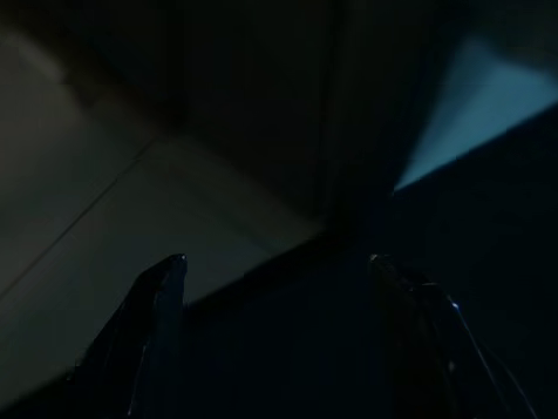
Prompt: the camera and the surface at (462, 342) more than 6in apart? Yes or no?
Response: No.

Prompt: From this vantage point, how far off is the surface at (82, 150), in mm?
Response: It's about 784mm away.

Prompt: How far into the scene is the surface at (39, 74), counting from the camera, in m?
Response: It's 0.828m away.

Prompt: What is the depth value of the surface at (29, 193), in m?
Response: That's 0.765m.

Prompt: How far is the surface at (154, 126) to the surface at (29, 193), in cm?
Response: I get 24.0cm.

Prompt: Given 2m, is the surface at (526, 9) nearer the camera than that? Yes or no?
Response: Yes.

